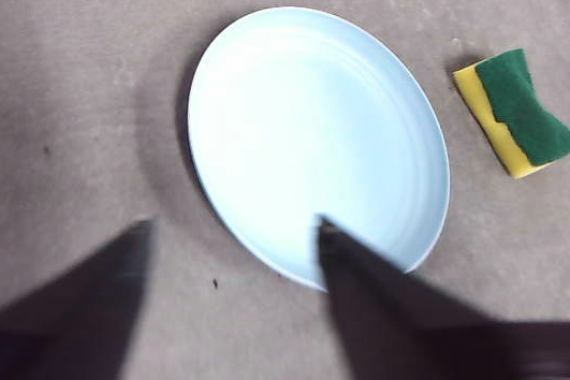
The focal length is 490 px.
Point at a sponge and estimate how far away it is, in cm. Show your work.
Pixel: (528, 137)
Edges: (484, 60), (546, 165)
Apparent size = sqrt((546 - 484)^2 + (165 - 60)^2) = 122 px
True size: about 9.8 cm
Distance = focal length * true size / apparent size = 490 * 9.8 / 122 = 39.4 cm
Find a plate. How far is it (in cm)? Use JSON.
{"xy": [310, 121], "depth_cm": 35.8}
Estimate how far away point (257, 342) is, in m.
0.289
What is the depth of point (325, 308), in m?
0.313
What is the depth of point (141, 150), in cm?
30.4
